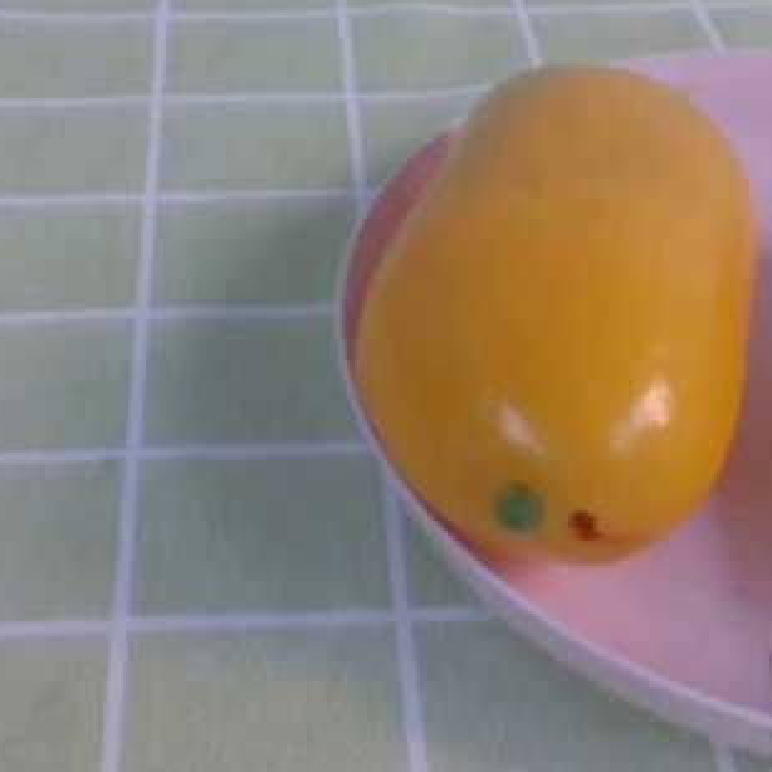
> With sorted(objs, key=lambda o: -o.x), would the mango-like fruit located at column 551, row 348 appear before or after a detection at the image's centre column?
before
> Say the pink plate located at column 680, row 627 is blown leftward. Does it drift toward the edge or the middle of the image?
the middle
